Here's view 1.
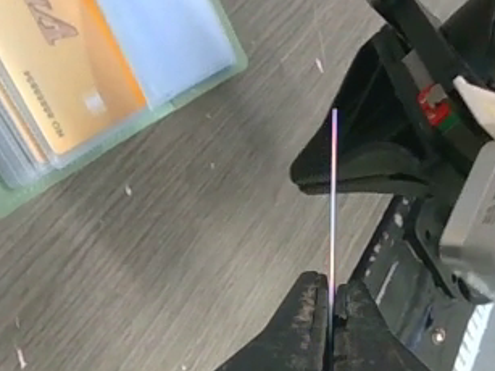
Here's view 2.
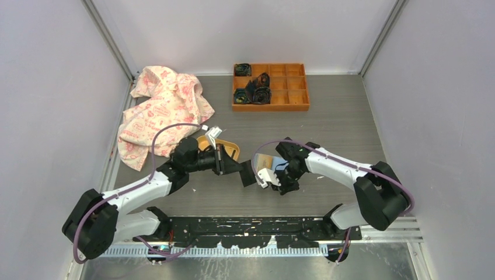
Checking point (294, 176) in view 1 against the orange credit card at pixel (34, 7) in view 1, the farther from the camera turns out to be point (294, 176) in view 1.
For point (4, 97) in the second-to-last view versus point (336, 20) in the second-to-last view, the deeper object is point (336, 20) in the second-to-last view.
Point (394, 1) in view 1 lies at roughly 271 millimetres from the camera.
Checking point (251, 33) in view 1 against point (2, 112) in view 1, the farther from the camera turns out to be point (251, 33) in view 1.
